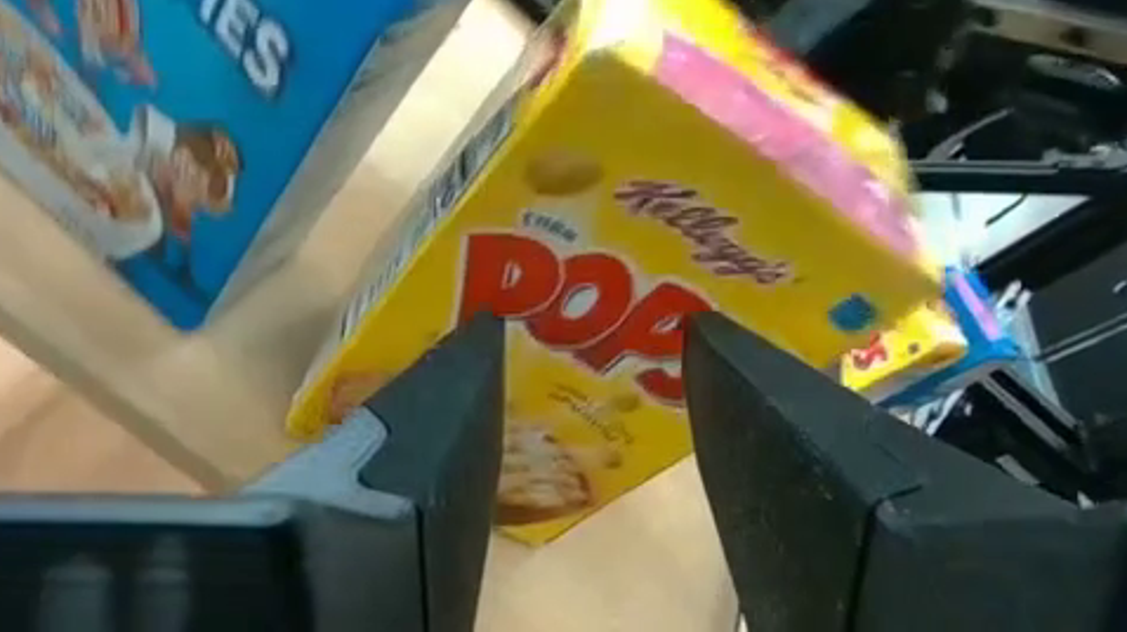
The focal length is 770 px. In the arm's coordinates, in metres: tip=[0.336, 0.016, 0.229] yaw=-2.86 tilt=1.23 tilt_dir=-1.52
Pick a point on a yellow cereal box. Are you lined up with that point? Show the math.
Yellow cereal box: pixel (668, 185)
Going straight down, the gripper lands at: (339, 571)
Error right in the picture ≈ 0.005 m
Error up in the picture ≈ 0.026 m
Picture right, in the arm's axes = (cos(yaw), sin(yaw)) = (cos(-2.86), sin(-2.86)) = (-0.961, -0.278)
Picture up, in the arm's axes = (-sin(yaw), cos(yaw)) = (0.278, -0.961)
Move = error right × picture right + error up × picture up = 0.005 × (-0.961, -0.278) + 0.026 × (0.278, -0.961) = (0.002, -0.026) m
New position = tip + move = (0.336, 0.016) + (0.002, -0.026) = (0.338, -0.010) m
Length of the move = √(0.002² + (-0.026)²) = 0.026 m
Lined up (within 0.02 m)? 0.026 ≥ 0.02, so no
